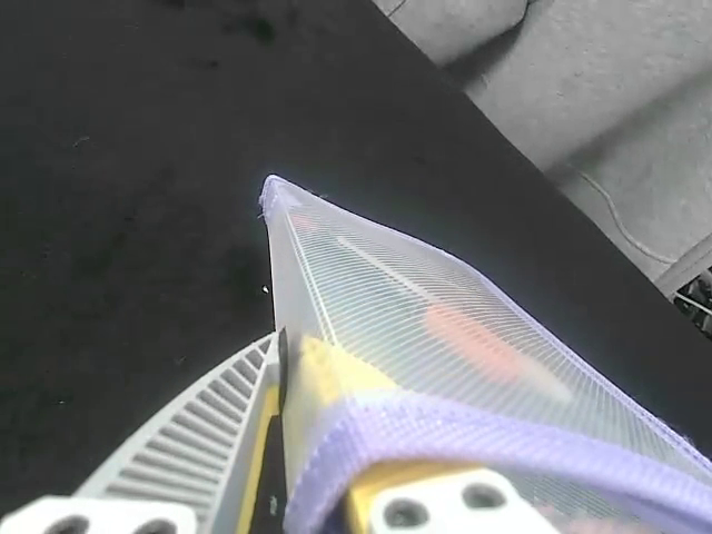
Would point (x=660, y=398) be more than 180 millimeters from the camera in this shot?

Yes

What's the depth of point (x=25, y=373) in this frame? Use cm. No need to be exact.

23 centimeters

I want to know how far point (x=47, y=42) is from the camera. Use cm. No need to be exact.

30 centimeters

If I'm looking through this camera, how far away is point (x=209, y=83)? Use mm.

328 millimeters

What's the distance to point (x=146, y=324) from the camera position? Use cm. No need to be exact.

26 centimeters

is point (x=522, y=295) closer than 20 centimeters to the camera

No

